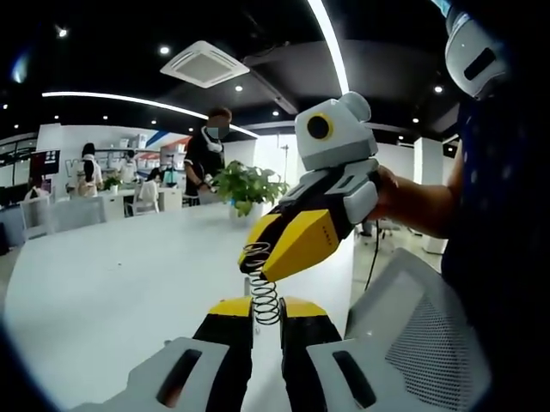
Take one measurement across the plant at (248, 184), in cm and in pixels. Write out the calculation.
True size ≈ 27.6 cm
Edges: (229, 163), (264, 202)
Apparent size = √((264 − 229)² + (202 − 163)²) = 52 px
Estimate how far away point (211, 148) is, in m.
1.454
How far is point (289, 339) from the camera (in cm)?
6.4
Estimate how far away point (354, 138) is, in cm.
14.4
